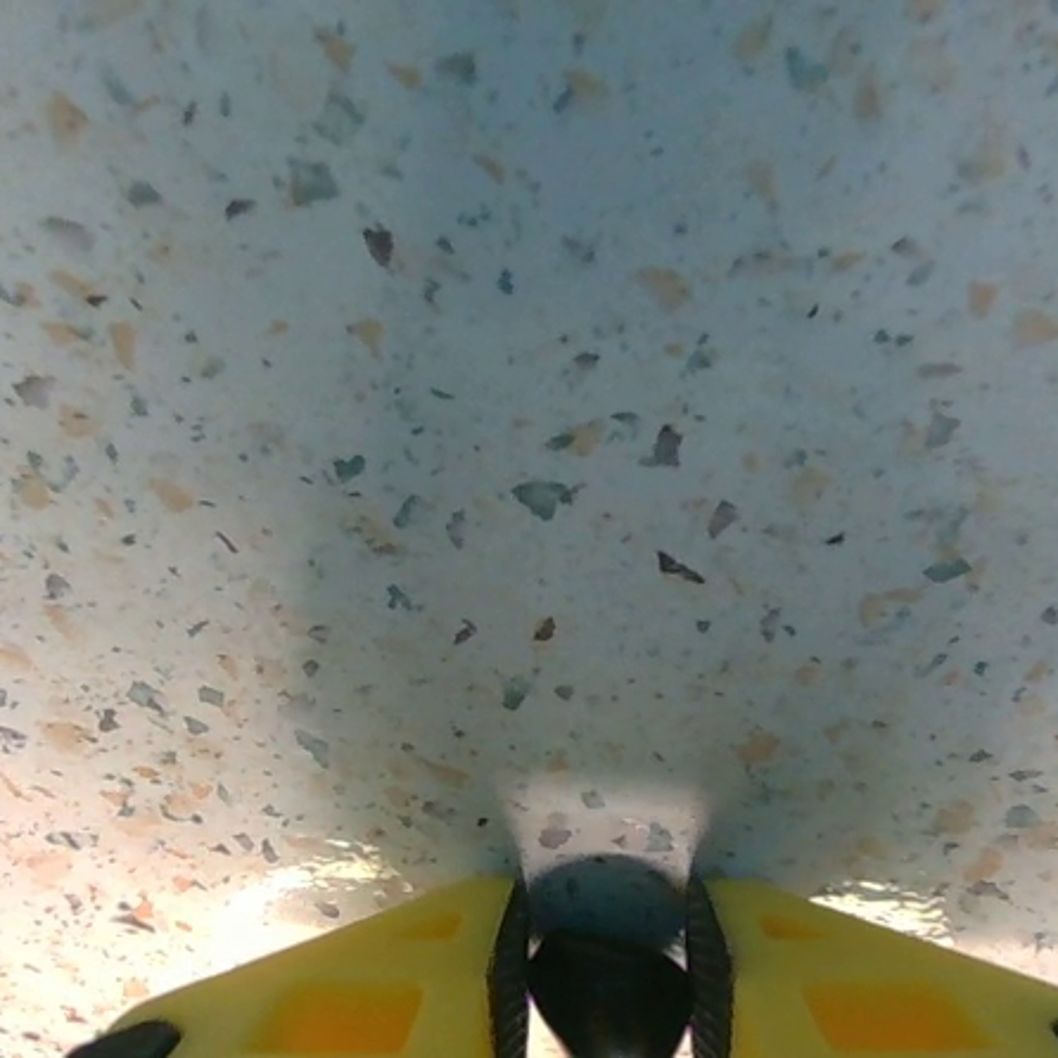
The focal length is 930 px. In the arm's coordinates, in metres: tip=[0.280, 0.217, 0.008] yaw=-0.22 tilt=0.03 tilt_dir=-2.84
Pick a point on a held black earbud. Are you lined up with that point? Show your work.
Held black earbud: at (603, 983)
Going straight down, the gripper lands at: (607, 923)
Error right in the image ≈ -0.001 m
Error up in the image ≈ -0.001 m
Image right, in the arm's axes = (cos(yaw), sin(yaw)) = (cos(-0.22), sin(-0.22)) = (0.976, -0.218)
Image up, in the arm's axes = (-sin(yaw), cos(yaw)) = (0.218, 0.976)
Move = error right × image right + error up × image up = -0.001 × (0.976, -0.218) + (-0.001) × (0.218, 0.976) = (-0.001, -0.001) m
Goal = tip + move = (0.280, 0.217) + (-0.001, -0.001) = (0.279, 0.216) m
Length of the move = √((-0.001)² + (-0.001)²) = 0.001 m
Lined up (within 0.02 m)? 0.001 < 0.02, so yes
